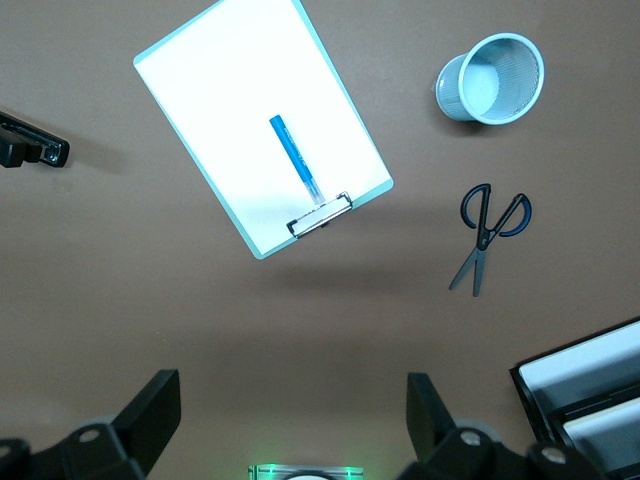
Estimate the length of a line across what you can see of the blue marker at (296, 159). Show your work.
Physical size ~ 12.8 cm
Endpoints: (273, 117), (320, 203)
Apparent size = sqrt((320 - 273)**2 + (203 - 117)**2) = 98 px
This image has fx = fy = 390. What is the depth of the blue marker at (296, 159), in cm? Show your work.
Distance = focal length * physical size / apparent size = 390 * 12.8 / 98 = 50.9 cm
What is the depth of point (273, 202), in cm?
53.7
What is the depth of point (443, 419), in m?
0.12
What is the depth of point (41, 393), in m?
0.62
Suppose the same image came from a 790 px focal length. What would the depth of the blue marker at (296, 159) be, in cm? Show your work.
Distance = focal length * physical size / apparent size = 790 * 12.8 / 98 = 103.2 cm
